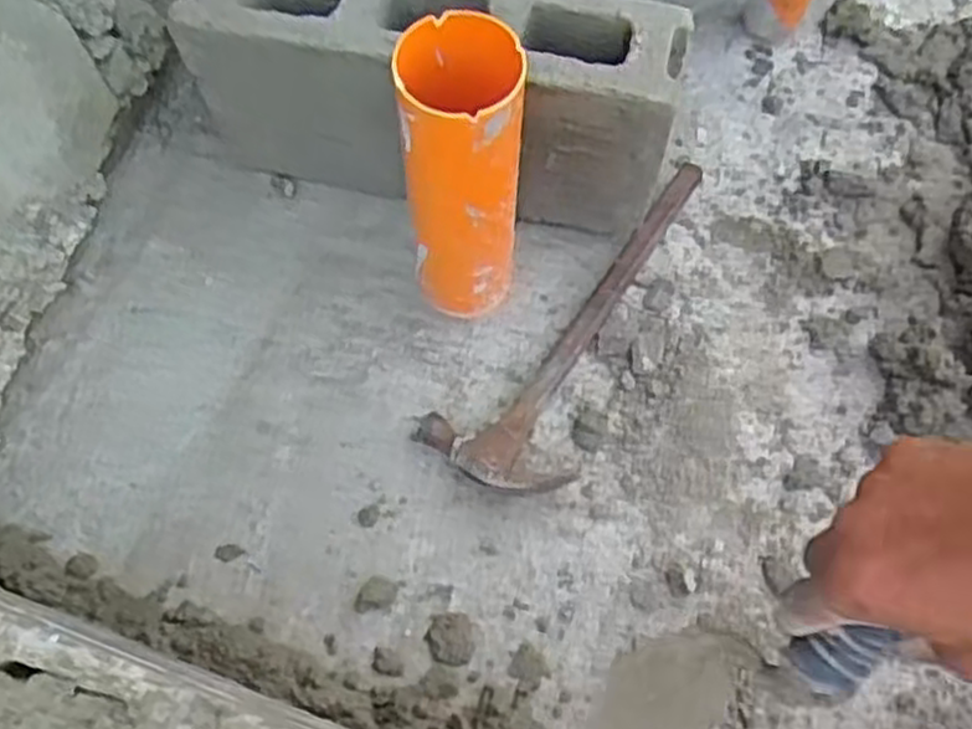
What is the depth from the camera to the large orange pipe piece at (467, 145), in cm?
70.8
